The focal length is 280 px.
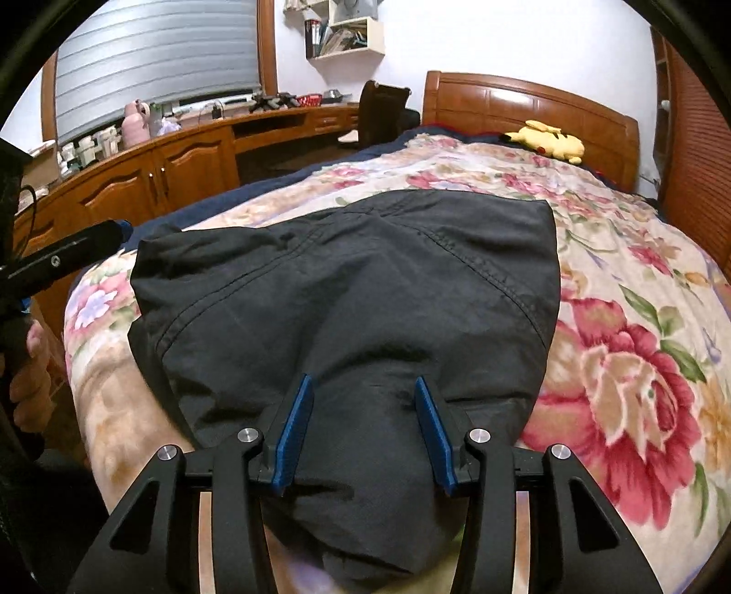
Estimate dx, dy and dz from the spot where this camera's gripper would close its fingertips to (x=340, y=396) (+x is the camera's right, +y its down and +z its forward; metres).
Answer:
(-0.010, -0.003, -0.013)

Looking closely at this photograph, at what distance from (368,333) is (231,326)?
0.232ft

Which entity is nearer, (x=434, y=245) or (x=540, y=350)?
(x=540, y=350)

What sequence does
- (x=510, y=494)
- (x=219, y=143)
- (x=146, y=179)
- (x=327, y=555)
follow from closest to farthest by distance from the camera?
1. (x=510, y=494)
2. (x=327, y=555)
3. (x=146, y=179)
4. (x=219, y=143)

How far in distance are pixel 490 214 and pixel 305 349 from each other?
0.563 ft

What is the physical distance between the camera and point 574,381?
152 mm

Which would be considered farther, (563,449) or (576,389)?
(576,389)

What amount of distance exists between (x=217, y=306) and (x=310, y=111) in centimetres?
153.3

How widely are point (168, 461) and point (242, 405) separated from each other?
0.058 metres

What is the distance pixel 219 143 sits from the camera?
912 mm

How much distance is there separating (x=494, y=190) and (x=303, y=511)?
559 millimetres

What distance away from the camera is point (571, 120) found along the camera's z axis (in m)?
0.934

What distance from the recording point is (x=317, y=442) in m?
0.101

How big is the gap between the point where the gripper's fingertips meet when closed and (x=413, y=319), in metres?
0.042

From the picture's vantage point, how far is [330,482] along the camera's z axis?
88 millimetres

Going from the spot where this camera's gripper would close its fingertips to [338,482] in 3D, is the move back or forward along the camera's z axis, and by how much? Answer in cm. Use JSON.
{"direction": "back", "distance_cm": 4.1}

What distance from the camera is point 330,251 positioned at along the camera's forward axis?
185 millimetres

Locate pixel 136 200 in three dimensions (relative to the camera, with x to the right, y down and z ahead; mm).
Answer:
(-806, -406, 727)

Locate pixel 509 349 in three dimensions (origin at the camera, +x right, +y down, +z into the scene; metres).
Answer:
(0.073, 0.017, 0.131)

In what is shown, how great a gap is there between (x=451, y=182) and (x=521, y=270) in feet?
1.274

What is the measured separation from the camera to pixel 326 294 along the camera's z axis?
15.4 cm

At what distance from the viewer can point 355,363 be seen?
5.03 inches

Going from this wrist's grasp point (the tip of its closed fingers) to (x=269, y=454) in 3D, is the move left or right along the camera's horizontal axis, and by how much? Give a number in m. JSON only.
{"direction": "left", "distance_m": 0.026}

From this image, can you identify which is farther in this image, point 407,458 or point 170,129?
point 170,129

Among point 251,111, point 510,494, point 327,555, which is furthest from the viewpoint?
point 251,111

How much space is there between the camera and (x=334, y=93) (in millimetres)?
1607

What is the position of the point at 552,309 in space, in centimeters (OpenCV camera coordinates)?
(11.6, -0.4, 15.1)
